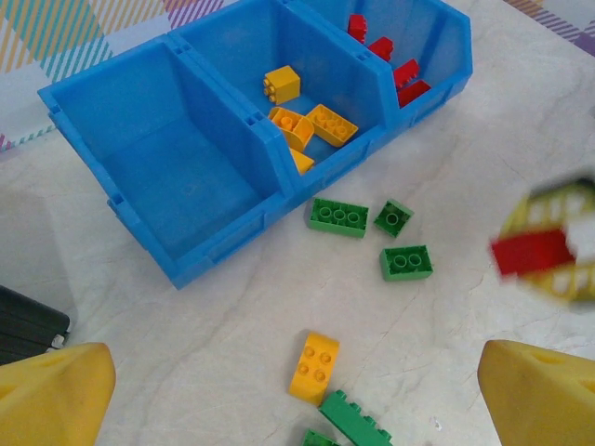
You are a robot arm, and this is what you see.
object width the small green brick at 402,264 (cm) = 3.5
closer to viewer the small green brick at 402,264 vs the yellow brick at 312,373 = yellow brick
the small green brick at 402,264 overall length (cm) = 5.3
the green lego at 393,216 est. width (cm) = 3.0
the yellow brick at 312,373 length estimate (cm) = 5.9
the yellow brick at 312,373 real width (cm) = 3.2
